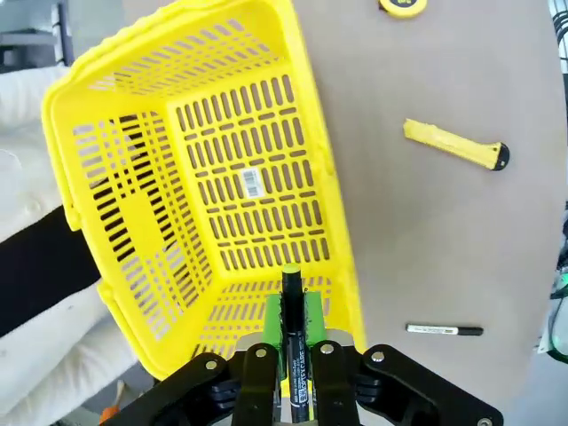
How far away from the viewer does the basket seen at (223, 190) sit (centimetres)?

43.4 centimetres

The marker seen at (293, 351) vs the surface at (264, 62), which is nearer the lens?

The marker seen at (293, 351)

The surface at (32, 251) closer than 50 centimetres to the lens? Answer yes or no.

Yes

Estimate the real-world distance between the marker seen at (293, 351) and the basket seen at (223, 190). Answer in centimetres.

32.6 centimetres

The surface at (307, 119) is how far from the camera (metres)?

0.195 metres

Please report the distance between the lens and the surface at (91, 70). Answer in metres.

0.221 metres

